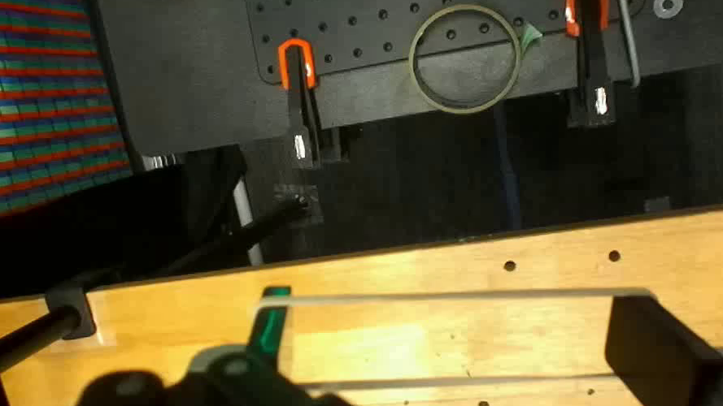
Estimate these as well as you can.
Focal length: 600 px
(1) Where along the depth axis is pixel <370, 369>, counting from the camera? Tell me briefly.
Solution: The z-distance from the camera to pixel <370, 369> is 21.6 inches.
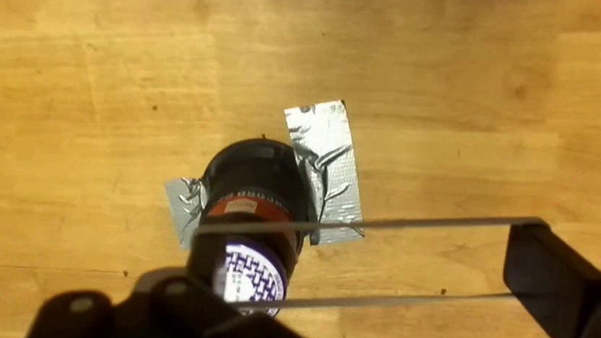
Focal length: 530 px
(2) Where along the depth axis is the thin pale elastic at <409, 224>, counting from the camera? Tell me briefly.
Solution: The z-distance from the camera to the thin pale elastic at <409, 224> is 18.0 inches.
